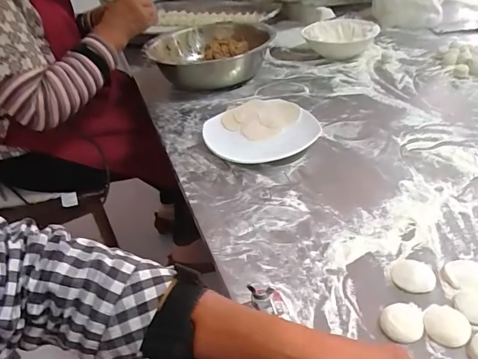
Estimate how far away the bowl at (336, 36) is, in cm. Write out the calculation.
Edge pixels: (304, 39), (380, 28)
True span ≈ 18.3 cm
Span in the image = sqrt((380 - 304)^2 + (39 - 28)^2) = 77 px
Focal length ≈ 400 px
Depth = focal length * true span / span in the image = 400 * 18.3 / 77 = 95.1 cm
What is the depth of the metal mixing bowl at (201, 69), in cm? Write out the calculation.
Edge pixels: (143, 55), (276, 34)
True span ≈ 30.1 cm
Span in the image = sqrt((276 - 143)^2 + (55 - 34)^2) = 135 px
Depth = focal length * true span / span in the image = 400 * 30.1 / 135 = 89.2 cm
